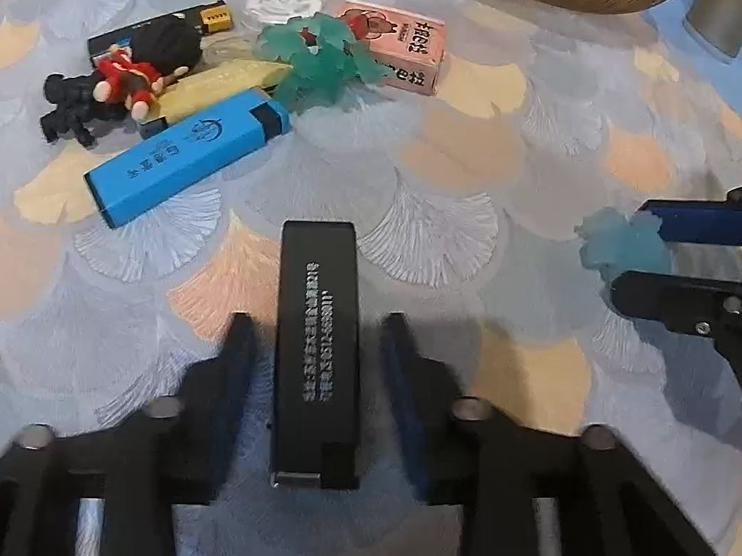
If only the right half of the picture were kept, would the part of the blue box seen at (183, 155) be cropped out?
Yes

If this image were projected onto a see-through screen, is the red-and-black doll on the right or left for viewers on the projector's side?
Left

